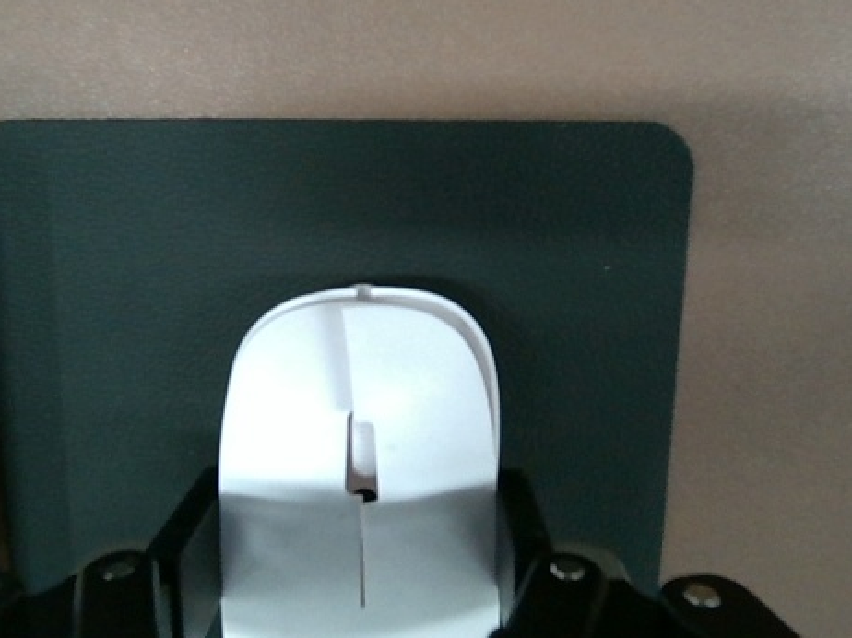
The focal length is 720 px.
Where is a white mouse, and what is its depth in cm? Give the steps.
Location: (358, 461)
Opposite edges: (220, 489), (495, 489)
Apparent span = 495 − 220 = 275 px
Real span ≈ 5.6 cm
Distance from the camera = focal length × real span / apparent span = 720 × 5.6 / 275 = 14.7 cm
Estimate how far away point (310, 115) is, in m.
0.159
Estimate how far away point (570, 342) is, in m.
0.166
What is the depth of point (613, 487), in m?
0.173
